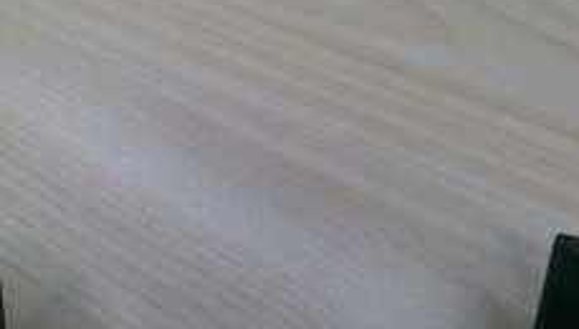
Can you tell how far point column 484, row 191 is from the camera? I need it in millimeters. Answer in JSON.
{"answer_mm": 120}
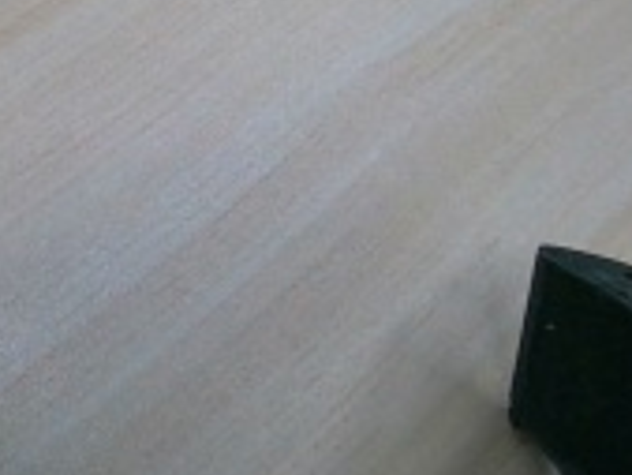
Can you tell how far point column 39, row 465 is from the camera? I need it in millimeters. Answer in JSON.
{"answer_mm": 96}
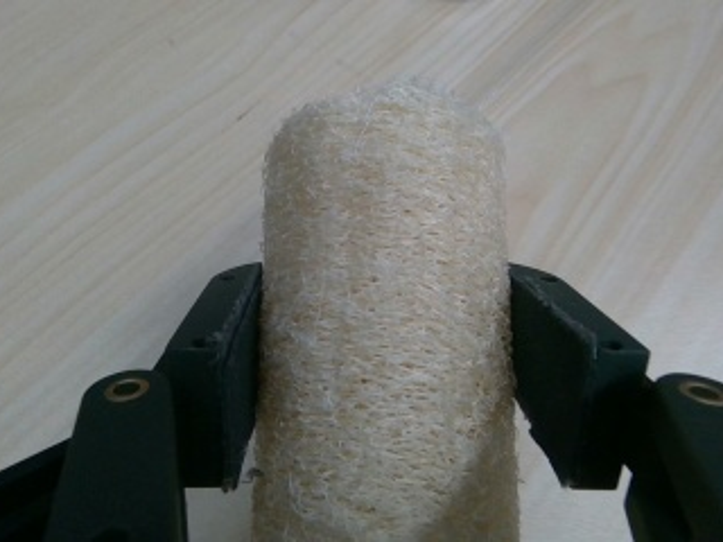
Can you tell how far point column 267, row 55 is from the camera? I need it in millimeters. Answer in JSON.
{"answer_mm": 204}
